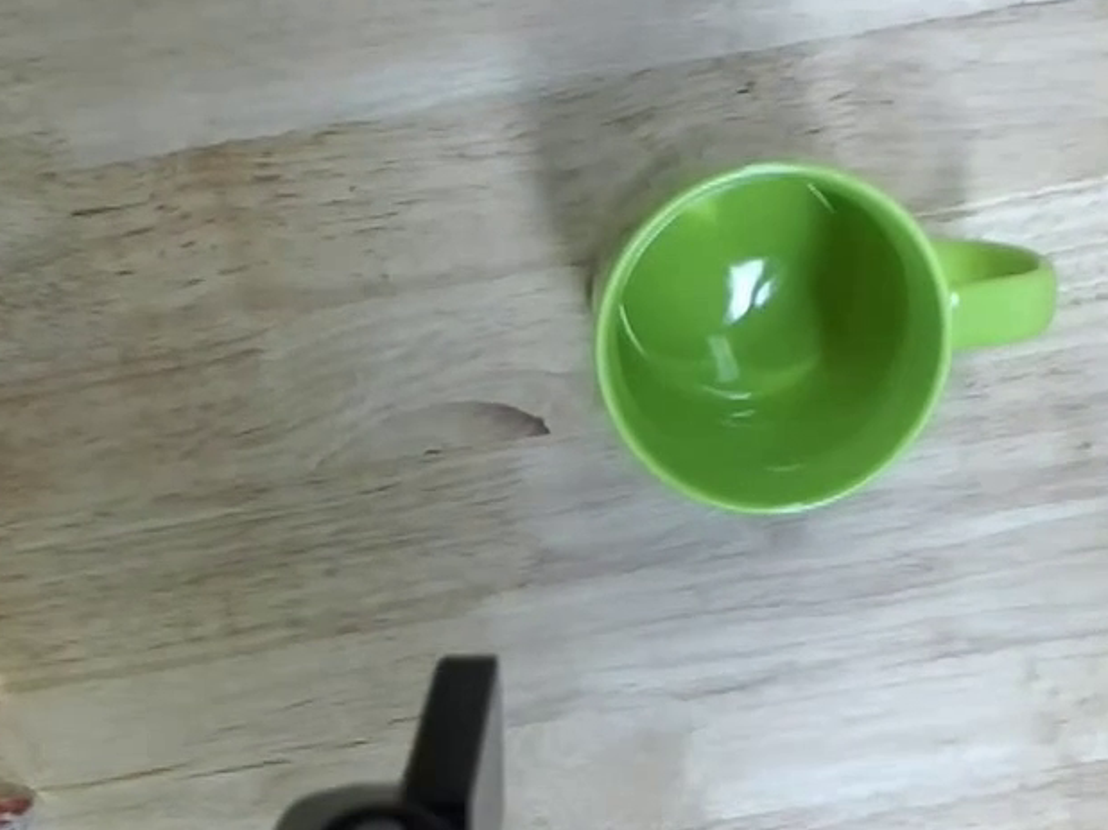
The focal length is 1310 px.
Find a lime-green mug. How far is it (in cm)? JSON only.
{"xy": [787, 307], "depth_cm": 39.7}
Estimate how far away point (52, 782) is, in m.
0.459
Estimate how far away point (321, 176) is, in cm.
38.5
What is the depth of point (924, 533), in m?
0.433
